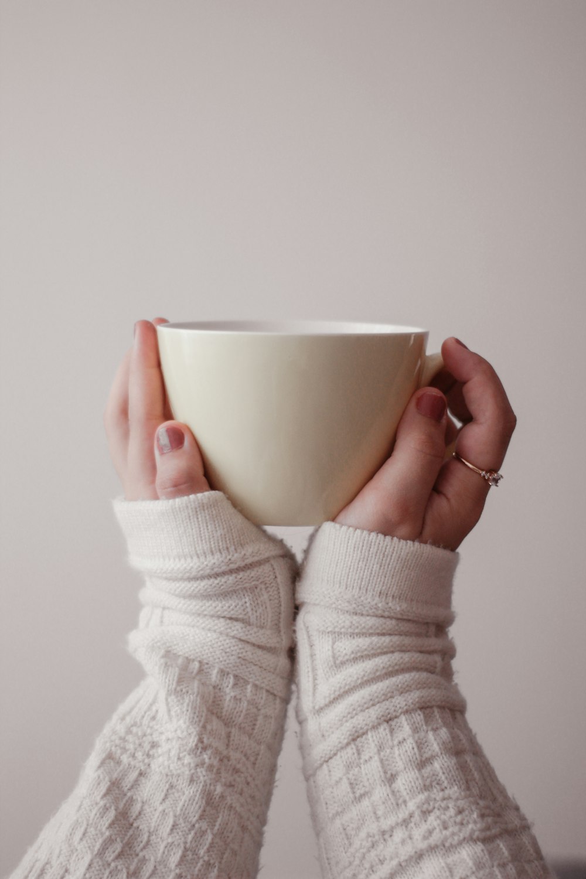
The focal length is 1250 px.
Would the white ceramic mug make it through a 150 mm-wide passage?
Yes

Actual length of the mug rim, please. Measure in millimetres. Leave out the unit.
124

distance from camera to the mug rim? Measure in millimetres. Leave out the unit.
587

